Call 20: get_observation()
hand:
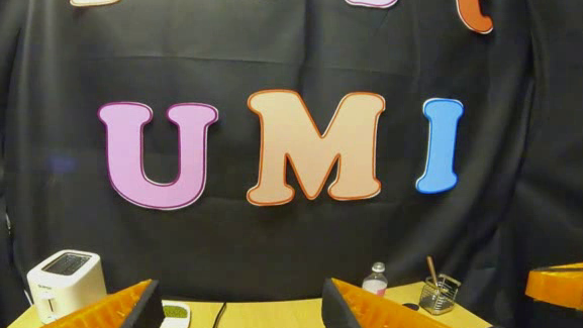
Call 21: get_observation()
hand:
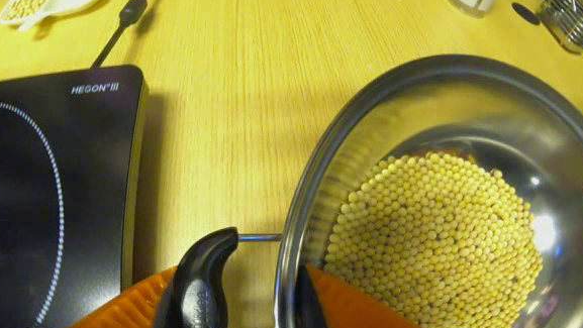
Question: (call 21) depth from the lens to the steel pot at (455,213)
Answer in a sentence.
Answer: It's about 20.1 cm away.

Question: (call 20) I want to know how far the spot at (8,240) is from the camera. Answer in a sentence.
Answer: Its depth is about 61.4 cm.

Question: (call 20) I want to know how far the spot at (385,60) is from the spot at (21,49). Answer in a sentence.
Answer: I'd say 97.8 cm.

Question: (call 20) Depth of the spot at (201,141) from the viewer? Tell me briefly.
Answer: 69.9 cm or so.

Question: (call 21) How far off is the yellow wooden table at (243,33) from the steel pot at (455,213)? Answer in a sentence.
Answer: I get 23.4 cm.

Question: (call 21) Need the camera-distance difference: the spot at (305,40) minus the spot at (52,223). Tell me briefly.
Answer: Close to 12.3 cm.

